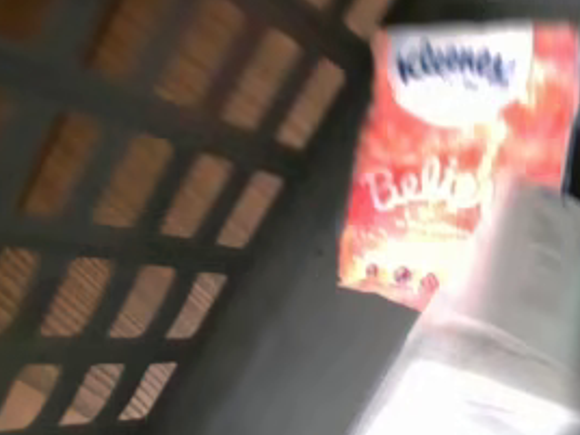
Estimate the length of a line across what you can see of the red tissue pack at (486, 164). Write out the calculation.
Physical span ≈ 5.5 cm
Edge pixels: (358, 144), (563, 177)
Apparent span = √((563 − 358)² + (177 − 144)²) = 208 px
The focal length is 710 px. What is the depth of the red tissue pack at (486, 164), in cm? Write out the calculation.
Depth = focal length × physical span ÷ apparent span = 710 × 5.5 ÷ 208 = 18.8 cm
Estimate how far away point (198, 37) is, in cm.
16.6
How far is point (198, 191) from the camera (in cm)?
19.6
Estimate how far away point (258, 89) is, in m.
0.188
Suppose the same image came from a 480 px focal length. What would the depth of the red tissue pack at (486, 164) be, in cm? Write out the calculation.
Depth = focal length × physical span ÷ apparent span = 480 × 5.5 ÷ 208 = 12.7 cm
